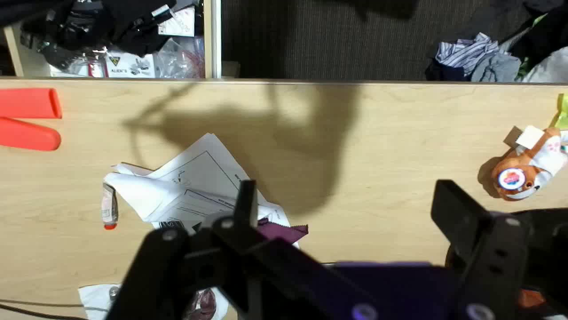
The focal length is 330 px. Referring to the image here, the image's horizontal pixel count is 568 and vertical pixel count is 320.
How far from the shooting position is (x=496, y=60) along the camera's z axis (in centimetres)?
117.5

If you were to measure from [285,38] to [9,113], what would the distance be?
36.25 inches

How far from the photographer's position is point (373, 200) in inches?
23.33

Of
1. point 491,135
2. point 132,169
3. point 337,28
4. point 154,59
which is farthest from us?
point 337,28

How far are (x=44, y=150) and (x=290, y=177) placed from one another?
37.2 cm

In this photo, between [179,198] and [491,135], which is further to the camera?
[491,135]

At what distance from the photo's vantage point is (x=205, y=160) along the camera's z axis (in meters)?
0.463

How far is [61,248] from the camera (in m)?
0.571

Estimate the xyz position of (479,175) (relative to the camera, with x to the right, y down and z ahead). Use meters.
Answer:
(0.349, 0.026, 0.589)

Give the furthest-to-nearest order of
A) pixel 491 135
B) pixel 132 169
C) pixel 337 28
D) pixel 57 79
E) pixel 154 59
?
pixel 337 28 → pixel 154 59 → pixel 491 135 → pixel 132 169 → pixel 57 79

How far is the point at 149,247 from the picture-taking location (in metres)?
0.101

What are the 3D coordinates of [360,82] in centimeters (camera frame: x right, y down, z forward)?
(11.4, -12.1, 50.0)

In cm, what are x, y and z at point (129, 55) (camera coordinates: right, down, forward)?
(-28.5, -19.2, 59.4)

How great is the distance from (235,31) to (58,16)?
691 mm

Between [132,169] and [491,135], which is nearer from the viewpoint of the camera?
[132,169]

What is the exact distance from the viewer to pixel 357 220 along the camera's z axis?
609 millimetres

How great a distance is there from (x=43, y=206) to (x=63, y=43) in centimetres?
27.5

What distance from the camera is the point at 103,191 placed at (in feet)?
1.706

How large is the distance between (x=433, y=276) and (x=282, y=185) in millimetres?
469

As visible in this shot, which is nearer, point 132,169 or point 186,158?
point 186,158

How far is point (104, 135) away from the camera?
490 mm

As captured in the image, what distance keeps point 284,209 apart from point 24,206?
42.5 centimetres

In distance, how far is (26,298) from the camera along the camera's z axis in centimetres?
61.4
